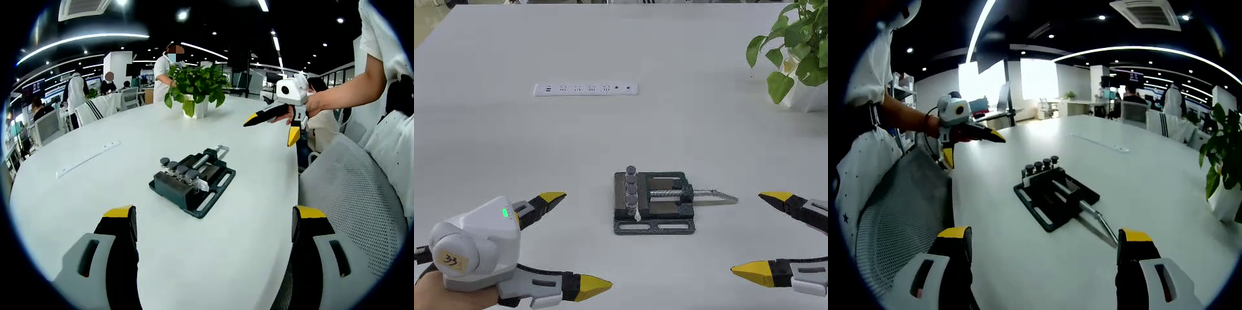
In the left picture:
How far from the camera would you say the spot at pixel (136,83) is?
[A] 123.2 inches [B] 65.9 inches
A
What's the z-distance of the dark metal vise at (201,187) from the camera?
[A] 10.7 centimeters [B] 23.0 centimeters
B
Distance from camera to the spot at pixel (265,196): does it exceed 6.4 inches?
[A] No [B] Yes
B
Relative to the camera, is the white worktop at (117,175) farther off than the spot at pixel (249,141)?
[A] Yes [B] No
B
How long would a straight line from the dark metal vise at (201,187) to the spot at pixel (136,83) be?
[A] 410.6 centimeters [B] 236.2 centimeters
A
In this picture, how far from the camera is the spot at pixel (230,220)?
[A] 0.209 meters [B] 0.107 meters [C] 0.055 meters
A
